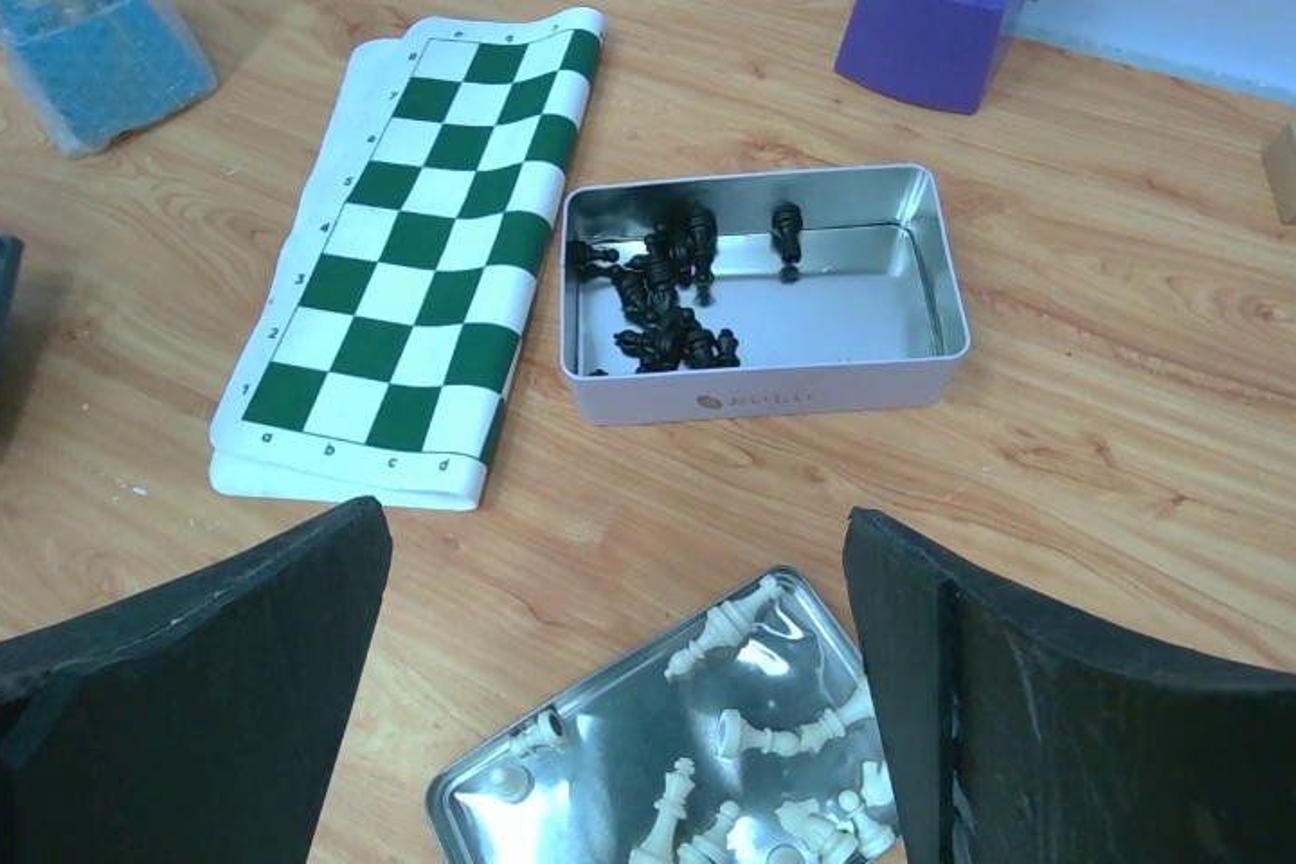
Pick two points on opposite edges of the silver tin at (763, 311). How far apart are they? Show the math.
Physical span ≈ 13.0 cm
Opposite edges: (755, 174), (769, 413)
Apparent span = sqrt((769 - 755)^2 + (413 - 174)^2) = 239 px
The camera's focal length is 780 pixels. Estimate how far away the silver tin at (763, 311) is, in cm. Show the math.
Distance = focal length * physical span / apparent span = 780 * 13.0 / 239 = 42.4 cm
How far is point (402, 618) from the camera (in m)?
0.37
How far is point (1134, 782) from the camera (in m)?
0.06
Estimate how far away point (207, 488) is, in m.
0.41
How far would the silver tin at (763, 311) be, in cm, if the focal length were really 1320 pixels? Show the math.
Distance = focal length * physical span / apparent span = 1320 * 13.0 / 239 = 71.8 cm
